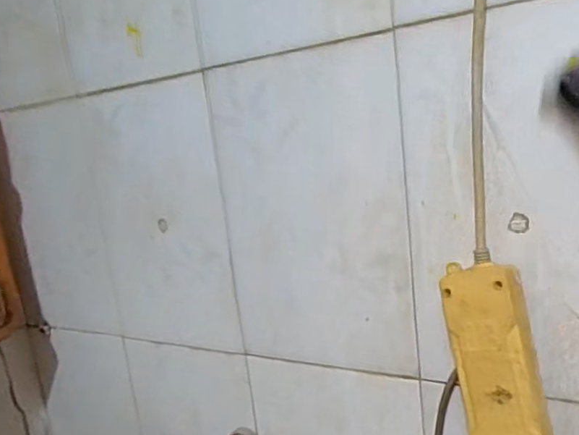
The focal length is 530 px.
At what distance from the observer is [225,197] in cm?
54.7

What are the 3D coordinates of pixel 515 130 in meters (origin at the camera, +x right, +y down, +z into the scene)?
(0.165, -0.063, 0.382)

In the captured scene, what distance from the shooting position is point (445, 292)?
0.40 m

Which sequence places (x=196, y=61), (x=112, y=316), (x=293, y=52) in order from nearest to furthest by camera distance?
(x=293, y=52) → (x=196, y=61) → (x=112, y=316)

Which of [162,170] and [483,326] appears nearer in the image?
[483,326]

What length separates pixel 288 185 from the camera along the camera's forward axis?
50.4cm

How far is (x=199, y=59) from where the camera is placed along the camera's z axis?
0.53 m

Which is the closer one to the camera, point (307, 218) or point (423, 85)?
point (423, 85)

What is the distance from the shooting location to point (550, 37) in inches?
14.23

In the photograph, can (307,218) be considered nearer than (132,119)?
Yes

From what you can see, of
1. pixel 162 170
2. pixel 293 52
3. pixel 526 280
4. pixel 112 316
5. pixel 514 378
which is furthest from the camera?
pixel 112 316

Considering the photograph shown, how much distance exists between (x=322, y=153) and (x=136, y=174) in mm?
244

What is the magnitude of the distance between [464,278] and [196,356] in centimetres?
37.0

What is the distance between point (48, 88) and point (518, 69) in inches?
21.01

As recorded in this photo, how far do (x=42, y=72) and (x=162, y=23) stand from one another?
0.686ft

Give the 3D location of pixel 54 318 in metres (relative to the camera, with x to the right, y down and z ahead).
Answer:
(-0.322, 0.139, 0.739)

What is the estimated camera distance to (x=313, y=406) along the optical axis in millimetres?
538

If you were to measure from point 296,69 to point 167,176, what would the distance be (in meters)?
0.20

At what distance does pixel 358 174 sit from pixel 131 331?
0.37 m

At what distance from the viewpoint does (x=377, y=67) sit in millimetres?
434

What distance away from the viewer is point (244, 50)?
1.640 feet

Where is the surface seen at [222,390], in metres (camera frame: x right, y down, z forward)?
(-0.077, 0.203, 0.617)

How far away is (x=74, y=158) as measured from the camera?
64.7 cm
